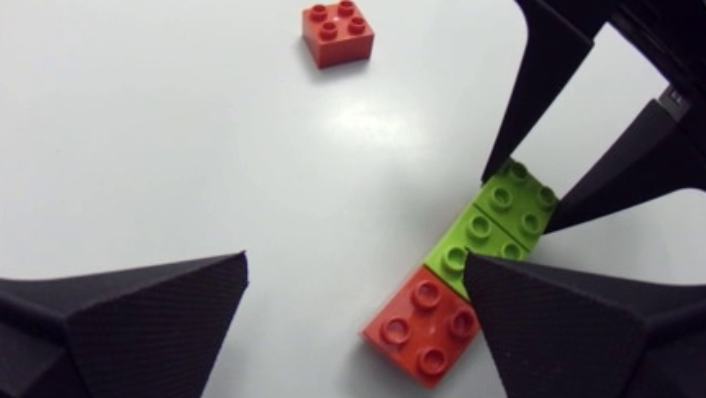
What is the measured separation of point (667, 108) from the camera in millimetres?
97

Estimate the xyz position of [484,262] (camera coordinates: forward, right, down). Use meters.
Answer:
(0.100, 0.037, 0.019)

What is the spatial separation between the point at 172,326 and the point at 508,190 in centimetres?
12.3

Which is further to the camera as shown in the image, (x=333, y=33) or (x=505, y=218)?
(x=333, y=33)

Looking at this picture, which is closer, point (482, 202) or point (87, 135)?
point (482, 202)

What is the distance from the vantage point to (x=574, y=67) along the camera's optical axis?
0.095 metres

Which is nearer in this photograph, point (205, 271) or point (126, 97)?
point (205, 271)

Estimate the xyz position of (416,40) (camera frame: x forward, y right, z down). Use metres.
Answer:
(0.208, 0.039, -0.095)

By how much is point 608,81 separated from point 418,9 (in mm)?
153

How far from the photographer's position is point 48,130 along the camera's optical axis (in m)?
0.160

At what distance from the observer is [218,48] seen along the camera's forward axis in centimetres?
19.1

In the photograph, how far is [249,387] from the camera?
12.8cm

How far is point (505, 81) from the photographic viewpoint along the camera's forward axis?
20.3 cm

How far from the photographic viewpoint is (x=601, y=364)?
0.152 feet

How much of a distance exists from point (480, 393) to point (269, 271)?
10.2 cm

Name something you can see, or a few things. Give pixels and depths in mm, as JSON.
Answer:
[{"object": "loose red brick", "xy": [336, 33], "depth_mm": 176}]

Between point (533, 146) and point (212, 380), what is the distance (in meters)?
0.192

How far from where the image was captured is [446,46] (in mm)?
209
